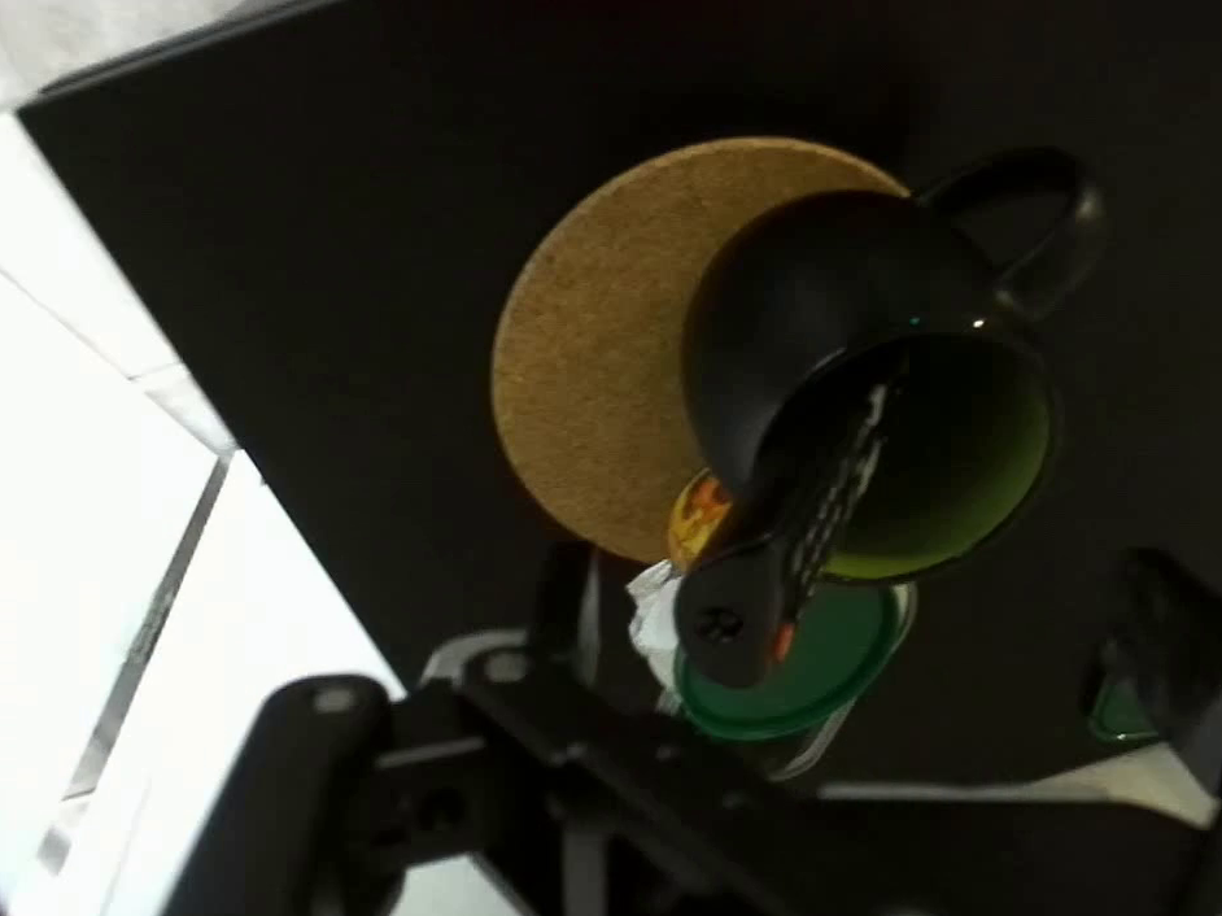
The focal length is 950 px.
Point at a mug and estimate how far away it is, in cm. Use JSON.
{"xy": [852, 280], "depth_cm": 25.3}
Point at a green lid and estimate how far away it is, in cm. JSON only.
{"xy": [847, 633], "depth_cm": 35.5}
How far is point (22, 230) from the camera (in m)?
1.01
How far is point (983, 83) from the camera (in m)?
0.32
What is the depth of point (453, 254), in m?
0.33
